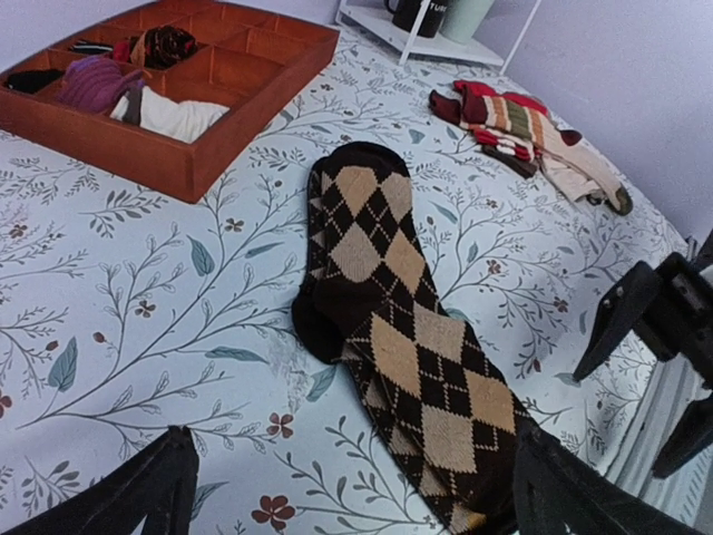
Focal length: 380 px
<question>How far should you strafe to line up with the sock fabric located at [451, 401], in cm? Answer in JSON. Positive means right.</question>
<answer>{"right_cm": 6}</answer>
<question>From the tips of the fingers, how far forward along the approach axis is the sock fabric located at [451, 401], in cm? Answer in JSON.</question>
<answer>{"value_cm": 9}</answer>
